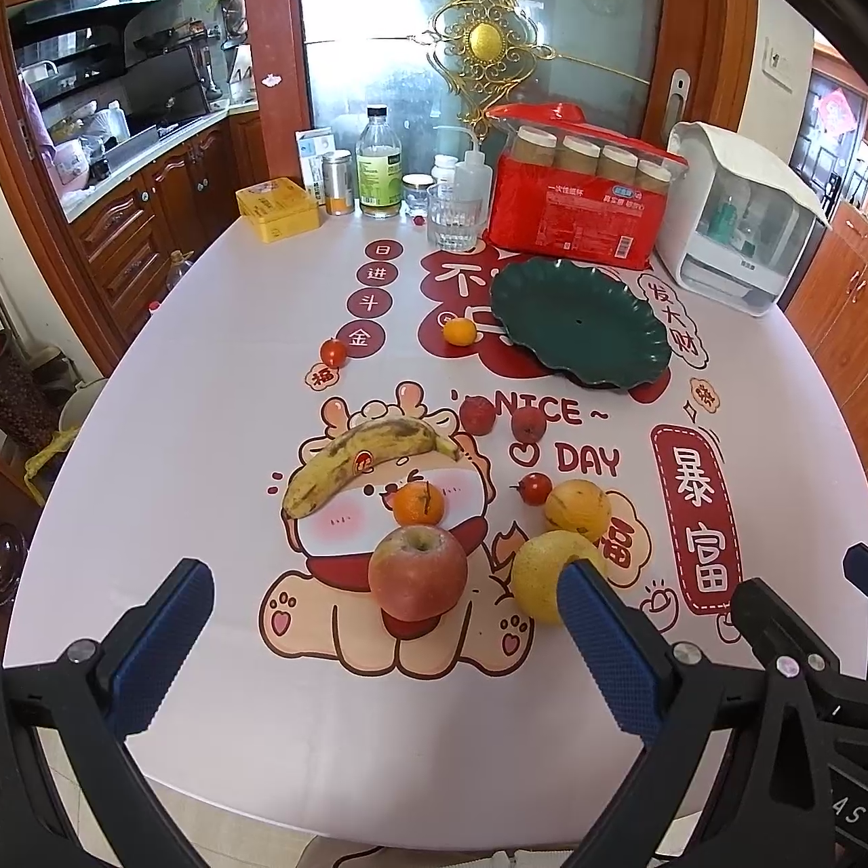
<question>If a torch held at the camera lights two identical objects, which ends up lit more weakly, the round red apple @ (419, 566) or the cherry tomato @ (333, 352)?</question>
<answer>the cherry tomato</answer>
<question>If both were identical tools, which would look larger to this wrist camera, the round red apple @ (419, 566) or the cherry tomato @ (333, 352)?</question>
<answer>the round red apple</answer>
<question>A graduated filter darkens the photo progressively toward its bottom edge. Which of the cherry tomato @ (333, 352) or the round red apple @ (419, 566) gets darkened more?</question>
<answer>the round red apple</answer>
